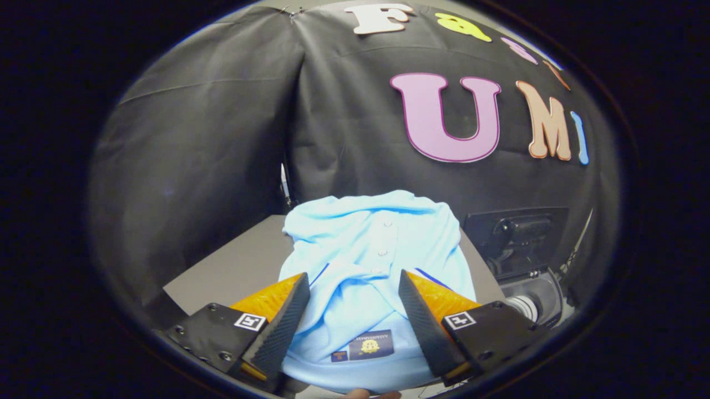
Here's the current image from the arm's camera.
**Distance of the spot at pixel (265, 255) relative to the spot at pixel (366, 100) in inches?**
17.4

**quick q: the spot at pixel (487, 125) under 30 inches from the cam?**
yes

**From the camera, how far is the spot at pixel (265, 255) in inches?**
8.2

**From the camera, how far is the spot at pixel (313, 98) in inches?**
15.3

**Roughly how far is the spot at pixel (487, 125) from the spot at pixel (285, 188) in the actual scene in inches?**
22.9

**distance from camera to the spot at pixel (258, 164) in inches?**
13.7

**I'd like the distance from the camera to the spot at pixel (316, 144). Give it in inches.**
17.3

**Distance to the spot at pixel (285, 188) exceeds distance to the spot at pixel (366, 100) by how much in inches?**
3.6

